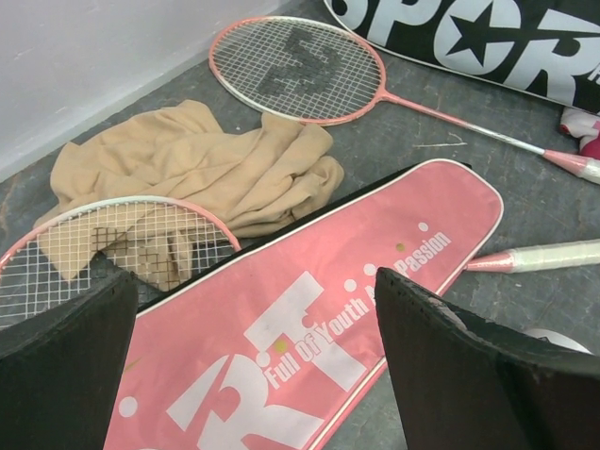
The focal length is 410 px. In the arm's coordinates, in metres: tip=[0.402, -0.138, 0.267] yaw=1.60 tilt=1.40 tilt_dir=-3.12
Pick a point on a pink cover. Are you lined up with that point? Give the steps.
Pink cover: pixel (255, 362)
Spot straight below the gripper: (260, 383)
Offset right in the image ≈ -0.005 m
Offset up in the image ≈ 0.016 m
Image right, in the arm's axes = (cos(yaw), sin(yaw)) = (cos(1.60), sin(1.60)) = (-0.029, 1.000)
Image up, in the arm's axes = (-sin(yaw), cos(yaw)) = (-1.000, -0.029)
Move = offset right · image right + offset up · image up = -0.005 · (-0.029, 1.000) + 0.016 · (-1.000, -0.029) = (-0.016, -0.005) m
New position = tip + move = (0.402, -0.138) + (-0.016, -0.005) = (0.386, -0.143) m
Distance to move = √((-0.016)² + (-0.005)²) = 0.017 m
Lined up (within 0.02 m)? 0.017 < 0.02, so yes
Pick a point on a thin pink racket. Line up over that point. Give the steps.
Thin pink racket: pixel (155, 238)
Spot straight below the gripper: (260, 383)
Offset right in the image ≈ -0.100 m
Offset up in the image ≈ 0.131 m
Image right, in the arm's axes = (cos(yaw), sin(yaw)) = (cos(1.60), sin(1.60)) = (-0.029, 1.000)
Image up, in the arm's axes = (-sin(yaw), cos(yaw)) = (-1.000, -0.029)
Move = offset right · image right + offset up · image up = -0.100 · (-0.029, 1.000) + 0.131 · (-1.000, -0.029) = (-0.128, -0.104) m
New position = tip + move = (0.402, -0.138) + (-0.128, -0.104) = (0.274, -0.242) m
Distance to move = √((-0.128)² + (-0.104)²) = 0.165 m
Lined up before moving (within 0.02 m)? 0.165 ≥ 0.02, so no
